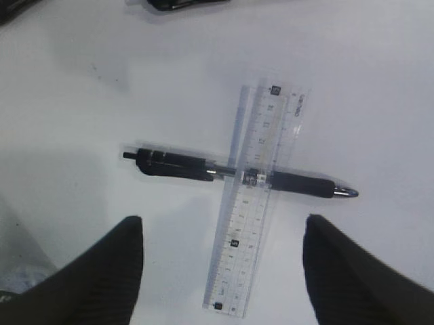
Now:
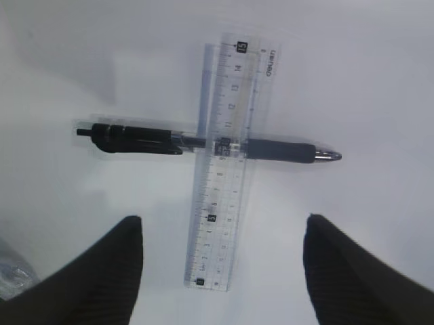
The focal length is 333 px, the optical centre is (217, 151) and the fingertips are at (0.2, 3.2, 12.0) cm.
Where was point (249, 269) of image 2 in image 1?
[266, 297]
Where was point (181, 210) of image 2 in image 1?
[206, 234]
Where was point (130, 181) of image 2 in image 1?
[164, 203]
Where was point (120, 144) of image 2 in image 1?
[160, 168]
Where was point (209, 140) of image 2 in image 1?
[239, 170]
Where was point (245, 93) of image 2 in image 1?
[274, 129]
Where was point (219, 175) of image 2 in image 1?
[245, 202]
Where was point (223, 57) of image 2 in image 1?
[258, 98]
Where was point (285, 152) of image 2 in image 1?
[307, 186]
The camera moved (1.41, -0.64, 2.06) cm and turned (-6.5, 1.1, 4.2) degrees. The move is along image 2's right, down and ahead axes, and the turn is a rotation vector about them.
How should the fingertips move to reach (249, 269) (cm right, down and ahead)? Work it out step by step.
Same point in image 1: (266, 297)
Lens distortion: small
Without the rotation = (266, 297) rotated by (6.5, -1.1, -4.2) degrees = (266, 250)
Disparity in y = 250 - 269 = -19 px
Pixels from centre = 250 - 151 = 99 px
Depth = (focal length * move down - pixels from centre * move ahead) / disparity = (333 * (-0.64) - 99 * 2.06) / (-19) = (-213.12 - 203.94) / (-19) = -417.06 / (-19) = 22.0 cm
Right of the camera = (x - centre x) * depth / focal length = (249 - 217) * 22.0 / 333 = 2.1 cm
Down from the camera = (y - centre y) * depth / focal length = (269 - 151) * 22.0 / 333 = 7.8 cm
Offset = (right, down, depth) - fingertips = (2.1, 7.8, 22.0) - (0.2, 3.2, 12.0) = (1.9, 4.6, 10.0) cm
Is that point where the fingertips would close? no
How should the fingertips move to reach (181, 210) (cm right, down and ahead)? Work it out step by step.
Same point in image 1: (206, 234)
Lens distortion: small
Without the rotation = (206, 234) rotated by (6.5, -1.1, -4.2) degrees = (205, 196)
Disparity in x = 205 - 181 = 24 px
Pixels from centre = 205 - 217 = -12 px
Depth = (focal length * move right - pixels from centre * move ahead) / disparity = (333 * 1.41 - (-12) * 2.06) / 24 = (469.53 - (-24.72)) / 24 = 494.25 / 24 = 20.6 cm
Right of the camera = (x - centre x) * depth / focal length = (181 - 217) * 20.6 / 333 = -2.2 cm
Down from the camera = (y - centre y) * depth / focal length = (210 - 151) * 20.6 / 333 = 3.6 cm
Offset = (right, down, depth) - fingertips = (-2.2, 3.6, 20.6) - (0.2, 3.2, 12.0) = (-2.4, 0.4, 8.6) cm
Is that point where the fingertips would close? no
